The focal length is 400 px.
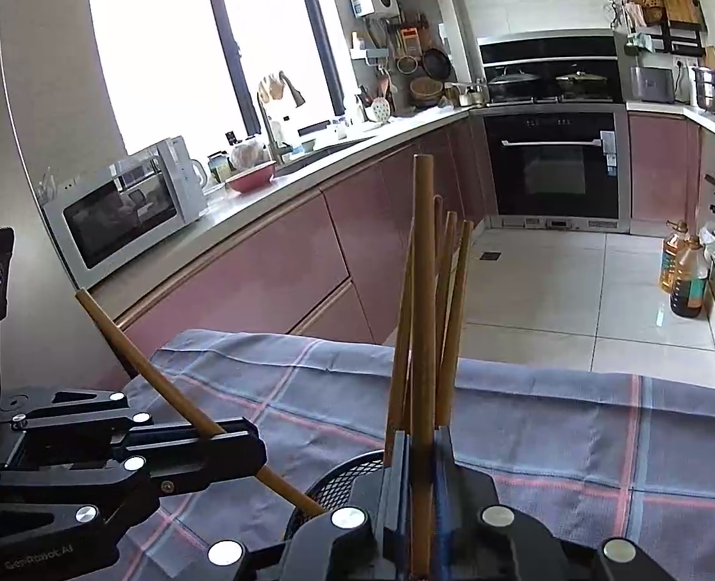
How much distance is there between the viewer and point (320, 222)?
1.192 meters

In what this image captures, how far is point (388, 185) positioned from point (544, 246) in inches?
42.64

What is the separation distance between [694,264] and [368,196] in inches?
52.36

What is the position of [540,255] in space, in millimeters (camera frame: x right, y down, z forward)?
(982, -212, 1970)

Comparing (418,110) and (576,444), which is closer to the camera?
(576,444)

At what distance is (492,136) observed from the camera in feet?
6.895

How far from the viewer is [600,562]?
0.050 metres

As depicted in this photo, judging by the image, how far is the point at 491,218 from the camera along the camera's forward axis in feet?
7.884

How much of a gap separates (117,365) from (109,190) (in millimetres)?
460

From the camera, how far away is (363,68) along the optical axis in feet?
7.146

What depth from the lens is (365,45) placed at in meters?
2.103

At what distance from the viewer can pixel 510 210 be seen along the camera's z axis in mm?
2302

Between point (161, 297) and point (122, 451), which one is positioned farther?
point (161, 297)

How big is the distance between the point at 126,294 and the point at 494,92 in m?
2.292

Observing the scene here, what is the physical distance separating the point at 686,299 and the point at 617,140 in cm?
98.2

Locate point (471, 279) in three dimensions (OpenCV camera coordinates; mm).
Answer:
(577, -64, 1960)

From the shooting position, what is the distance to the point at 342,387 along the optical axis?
366 mm

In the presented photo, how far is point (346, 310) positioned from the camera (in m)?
1.312

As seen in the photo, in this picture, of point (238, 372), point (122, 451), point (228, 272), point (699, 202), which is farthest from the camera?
point (699, 202)

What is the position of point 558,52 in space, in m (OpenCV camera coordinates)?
(1.166, -1.570, 1.923)

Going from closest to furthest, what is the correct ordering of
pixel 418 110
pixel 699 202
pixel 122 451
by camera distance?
1. pixel 122 451
2. pixel 699 202
3. pixel 418 110

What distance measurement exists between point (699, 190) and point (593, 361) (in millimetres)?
1147

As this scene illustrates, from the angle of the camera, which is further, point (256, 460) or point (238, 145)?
point (238, 145)
